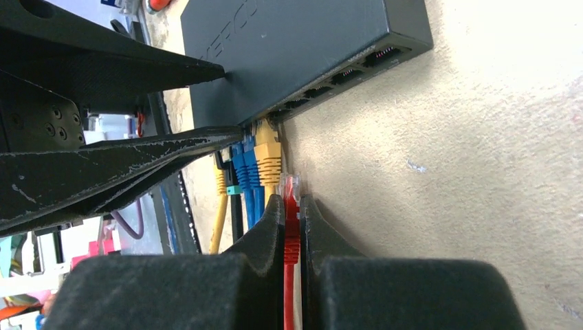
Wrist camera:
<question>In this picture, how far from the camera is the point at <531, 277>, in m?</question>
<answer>0.081</answer>
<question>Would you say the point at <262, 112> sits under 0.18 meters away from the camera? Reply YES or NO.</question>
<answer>YES</answer>
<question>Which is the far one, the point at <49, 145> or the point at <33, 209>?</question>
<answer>point at <49, 145></answer>
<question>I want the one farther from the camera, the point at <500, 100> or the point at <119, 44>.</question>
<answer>point at <119, 44></answer>
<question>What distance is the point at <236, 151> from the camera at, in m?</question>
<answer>0.176</answer>
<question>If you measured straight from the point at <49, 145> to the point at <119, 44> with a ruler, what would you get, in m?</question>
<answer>0.052</answer>
